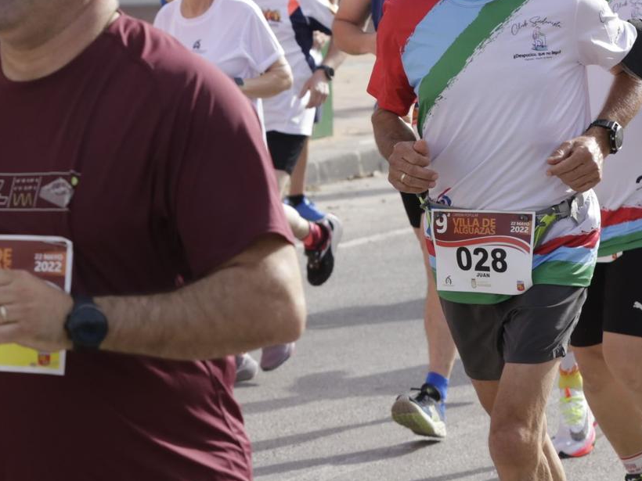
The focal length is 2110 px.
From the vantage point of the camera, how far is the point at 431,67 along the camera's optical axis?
5.22m

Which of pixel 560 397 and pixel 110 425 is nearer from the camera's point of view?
pixel 110 425

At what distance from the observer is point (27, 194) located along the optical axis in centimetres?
309

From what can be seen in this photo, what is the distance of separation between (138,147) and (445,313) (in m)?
2.36

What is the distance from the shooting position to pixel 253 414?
27.4ft

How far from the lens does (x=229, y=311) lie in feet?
9.94

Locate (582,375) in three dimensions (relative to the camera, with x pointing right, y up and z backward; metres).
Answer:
(0.78, -0.40, -6.38)

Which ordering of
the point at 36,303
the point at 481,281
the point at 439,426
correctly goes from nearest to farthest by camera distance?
the point at 36,303 < the point at 481,281 < the point at 439,426

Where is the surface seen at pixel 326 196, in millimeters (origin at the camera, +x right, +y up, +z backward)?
(36, 312, -15018)

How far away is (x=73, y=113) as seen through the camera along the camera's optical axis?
3.11 metres

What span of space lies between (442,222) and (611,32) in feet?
2.08

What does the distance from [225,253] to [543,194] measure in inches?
88.7

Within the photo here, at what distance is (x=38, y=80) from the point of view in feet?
10.4

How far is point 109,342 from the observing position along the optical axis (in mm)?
2954

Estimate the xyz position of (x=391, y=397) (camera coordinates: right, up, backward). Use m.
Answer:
(0.28, -0.63, -8.56)

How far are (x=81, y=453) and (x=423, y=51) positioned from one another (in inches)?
92.7

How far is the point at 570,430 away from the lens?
295 inches

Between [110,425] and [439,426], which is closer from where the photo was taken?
[110,425]

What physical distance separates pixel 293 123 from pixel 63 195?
6671 millimetres

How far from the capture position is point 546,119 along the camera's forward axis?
17.0 feet

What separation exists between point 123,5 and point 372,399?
2292cm

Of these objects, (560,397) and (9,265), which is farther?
(560,397)

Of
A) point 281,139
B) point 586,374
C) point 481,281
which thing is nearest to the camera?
point 481,281
